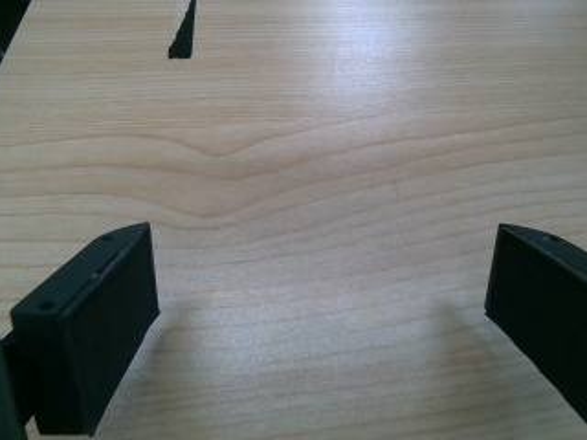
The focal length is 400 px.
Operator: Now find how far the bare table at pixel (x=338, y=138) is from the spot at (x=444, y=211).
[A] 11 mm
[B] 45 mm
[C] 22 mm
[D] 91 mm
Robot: B
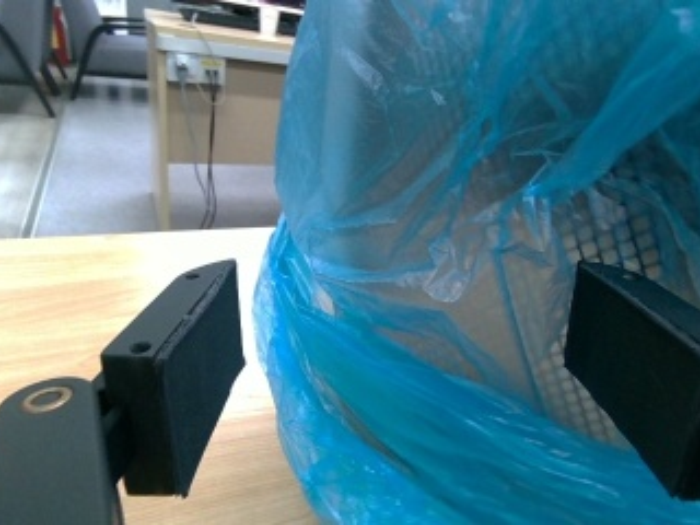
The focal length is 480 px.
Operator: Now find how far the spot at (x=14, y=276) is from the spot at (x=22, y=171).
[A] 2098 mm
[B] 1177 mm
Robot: A
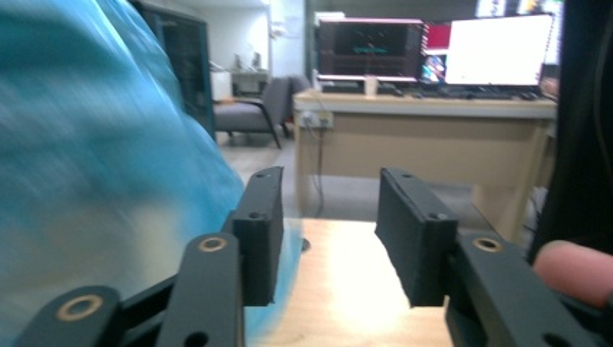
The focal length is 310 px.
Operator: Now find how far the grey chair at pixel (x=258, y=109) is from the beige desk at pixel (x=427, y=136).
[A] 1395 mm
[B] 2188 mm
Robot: B
